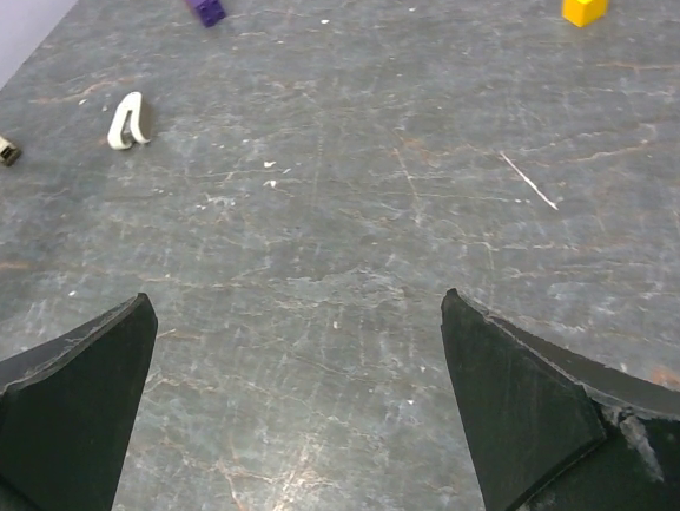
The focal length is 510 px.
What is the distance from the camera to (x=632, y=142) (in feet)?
1.319

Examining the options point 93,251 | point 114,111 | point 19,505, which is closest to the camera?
point 19,505

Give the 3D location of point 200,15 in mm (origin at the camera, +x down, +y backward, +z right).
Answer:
(-296, -612, -172)

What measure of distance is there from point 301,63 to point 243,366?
334 millimetres

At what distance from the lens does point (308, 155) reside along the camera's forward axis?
47.9 cm

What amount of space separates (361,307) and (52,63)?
610 mm

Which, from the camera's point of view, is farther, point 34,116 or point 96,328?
point 34,116

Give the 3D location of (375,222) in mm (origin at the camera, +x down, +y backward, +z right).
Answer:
(-27, -425, 28)

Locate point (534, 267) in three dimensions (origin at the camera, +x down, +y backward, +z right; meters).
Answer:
(0.008, -0.373, 0.137)

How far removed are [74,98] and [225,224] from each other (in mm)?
341

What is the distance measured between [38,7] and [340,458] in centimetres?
85.9

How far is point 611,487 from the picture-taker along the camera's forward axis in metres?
0.072

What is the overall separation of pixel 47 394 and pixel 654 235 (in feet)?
1.268

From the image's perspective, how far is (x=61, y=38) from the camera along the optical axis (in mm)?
719

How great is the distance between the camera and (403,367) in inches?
14.19

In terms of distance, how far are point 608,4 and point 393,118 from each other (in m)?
0.220

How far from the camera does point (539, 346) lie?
10.7 cm

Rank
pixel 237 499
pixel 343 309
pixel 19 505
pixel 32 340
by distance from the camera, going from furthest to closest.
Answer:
pixel 32 340 → pixel 343 309 → pixel 237 499 → pixel 19 505

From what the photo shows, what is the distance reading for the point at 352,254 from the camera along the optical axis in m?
0.415

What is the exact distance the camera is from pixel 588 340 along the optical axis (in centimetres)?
34.0

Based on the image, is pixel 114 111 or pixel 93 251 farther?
pixel 114 111

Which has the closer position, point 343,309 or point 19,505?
point 19,505

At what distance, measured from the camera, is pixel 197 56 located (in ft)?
1.979
